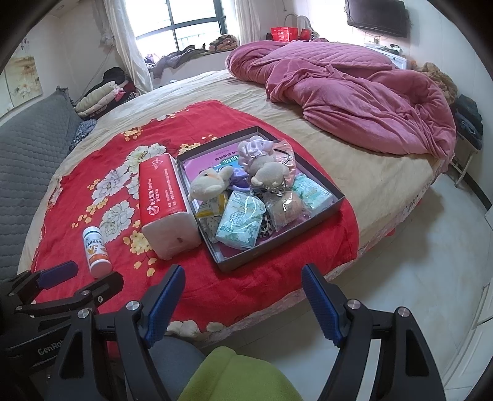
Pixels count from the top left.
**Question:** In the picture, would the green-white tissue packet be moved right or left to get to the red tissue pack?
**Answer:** left

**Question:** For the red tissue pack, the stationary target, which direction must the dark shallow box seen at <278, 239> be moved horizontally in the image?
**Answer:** left

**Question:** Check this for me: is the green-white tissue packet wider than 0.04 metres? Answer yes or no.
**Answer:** yes

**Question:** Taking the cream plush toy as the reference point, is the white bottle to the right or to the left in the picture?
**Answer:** left

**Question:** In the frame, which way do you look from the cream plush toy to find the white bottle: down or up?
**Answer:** down

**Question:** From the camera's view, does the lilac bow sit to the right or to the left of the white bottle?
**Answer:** right

